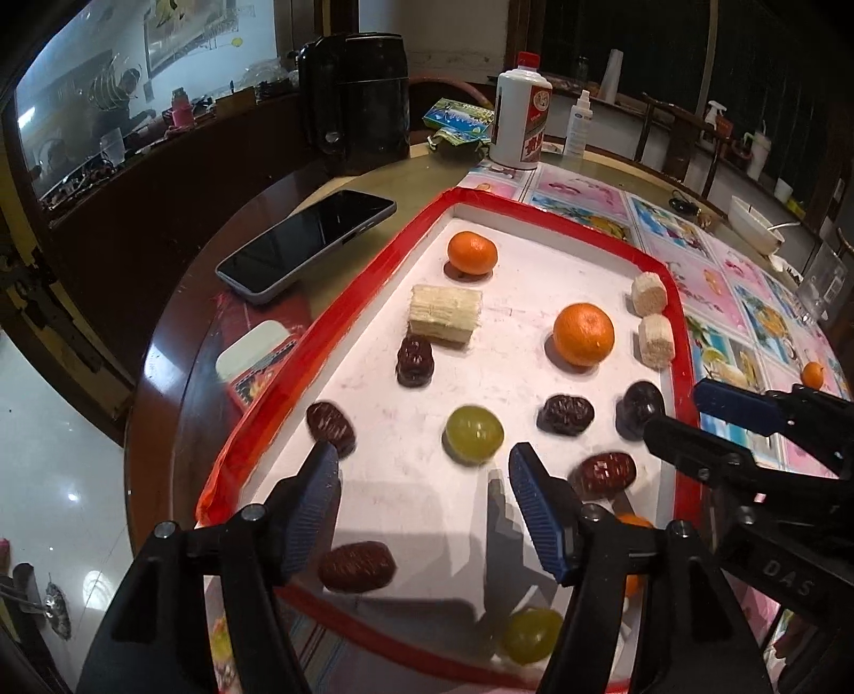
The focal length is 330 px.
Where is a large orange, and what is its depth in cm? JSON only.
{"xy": [583, 334], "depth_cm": 15.8}
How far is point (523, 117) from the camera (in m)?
0.336
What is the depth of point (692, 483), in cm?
11.2
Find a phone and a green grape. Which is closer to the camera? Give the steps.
Phone: at (307, 246), depth ~ 23.8 cm
Green grape: at (474, 433), depth ~ 13.3 cm
Compare the depths: 13.3 < 23.8
Closer to the camera: green grape
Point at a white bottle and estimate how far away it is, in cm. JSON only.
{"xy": [521, 126], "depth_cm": 34.8}
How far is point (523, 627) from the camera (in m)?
0.087
